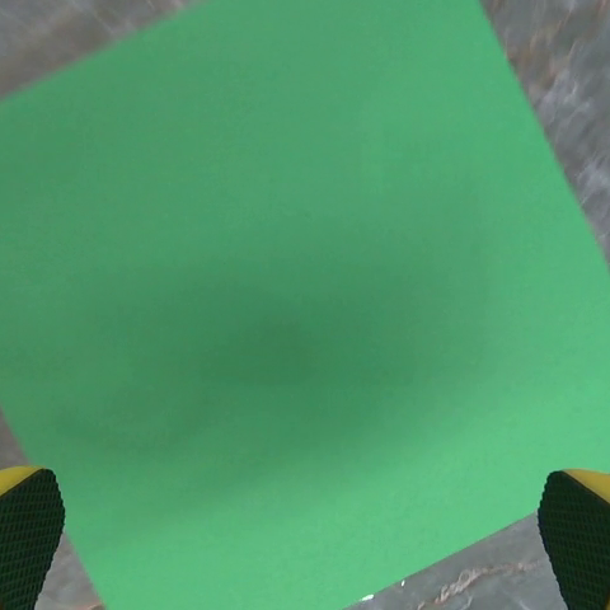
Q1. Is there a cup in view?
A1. No, there's no cup.

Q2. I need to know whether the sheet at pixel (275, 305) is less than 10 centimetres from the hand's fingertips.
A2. yes

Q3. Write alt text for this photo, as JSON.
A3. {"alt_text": "A plain green sheet lying at an angle on a grey stone-patterned surface, seen between two gripper fingers."}

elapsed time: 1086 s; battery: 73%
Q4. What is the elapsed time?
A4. 1086 s

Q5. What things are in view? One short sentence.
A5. A flat green sheet on a grey, marble-like surface, with two dark and yellow gripper fingers at the edges.

